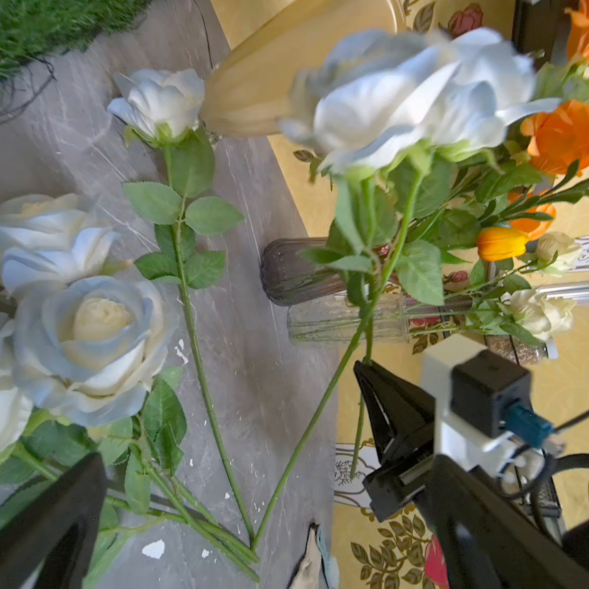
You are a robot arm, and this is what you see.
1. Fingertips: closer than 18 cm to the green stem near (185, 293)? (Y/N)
N
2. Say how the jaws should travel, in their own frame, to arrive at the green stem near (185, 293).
Measured from the fingertips in the tool frame, the green stem near (185, 293) lies 7.8 cm to the left, 7.1 cm down and 23.6 cm forward.
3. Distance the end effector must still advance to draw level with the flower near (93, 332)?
Close to 7.1 cm.
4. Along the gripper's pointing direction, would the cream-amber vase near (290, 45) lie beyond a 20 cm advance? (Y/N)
Y
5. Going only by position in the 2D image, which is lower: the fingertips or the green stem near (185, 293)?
In the 2D image, the fingertips appear lower than the green stem near (185, 293).
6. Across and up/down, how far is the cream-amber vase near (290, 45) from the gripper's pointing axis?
It's 2.4 cm to the right and 13.1 cm up.
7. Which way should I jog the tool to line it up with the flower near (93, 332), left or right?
Left, as far as I can tell.
